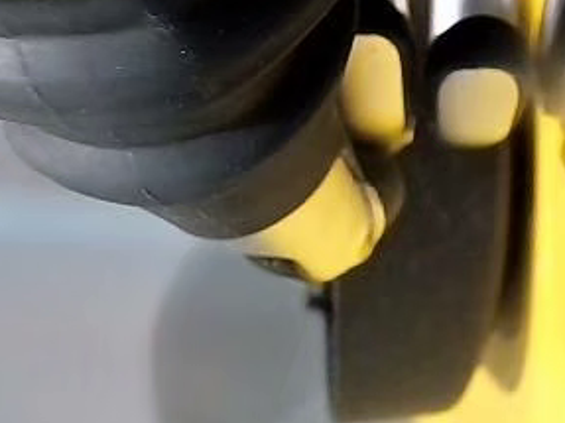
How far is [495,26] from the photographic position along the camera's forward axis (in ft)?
0.343

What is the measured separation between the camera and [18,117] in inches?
2.56

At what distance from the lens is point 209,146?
6.7cm

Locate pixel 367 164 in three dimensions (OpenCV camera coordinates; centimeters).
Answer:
(1.8, -1.0, 12.2)

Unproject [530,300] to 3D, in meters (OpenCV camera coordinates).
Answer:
(0.084, 0.031, 0.196)

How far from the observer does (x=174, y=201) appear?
0.073 metres

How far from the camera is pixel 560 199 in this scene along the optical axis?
0.175m

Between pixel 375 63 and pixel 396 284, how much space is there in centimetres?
8.0

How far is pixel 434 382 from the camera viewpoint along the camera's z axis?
0.622 feet

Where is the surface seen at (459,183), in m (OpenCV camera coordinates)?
(0.048, -0.007, 0.159)

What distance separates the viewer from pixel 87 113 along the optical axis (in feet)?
0.197

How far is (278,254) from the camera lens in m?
0.107

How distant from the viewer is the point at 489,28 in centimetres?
10.4
